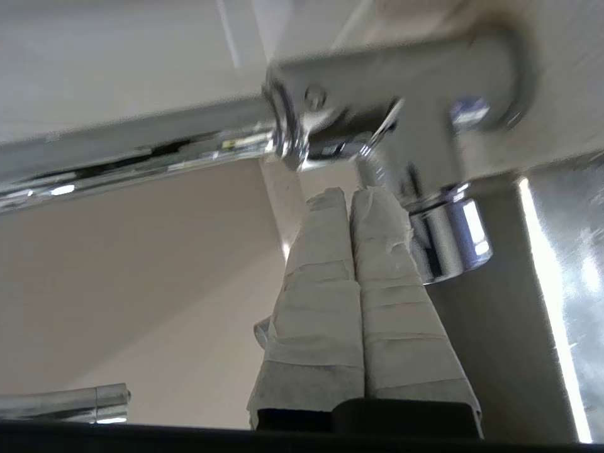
Out of point (x=168, y=368) and the faucet @ (x=443, y=233), which one is the farther away?
Answer:
Point (x=168, y=368), I'd say.
Out of point (x=520, y=95) and point (x=142, y=395), which one is the farther away?
Answer:
Point (x=142, y=395), I'd say.
Out of point (x=594, y=93) and point (x=194, y=344), which one is the farther away?
Answer:
Point (x=194, y=344), I'd say.
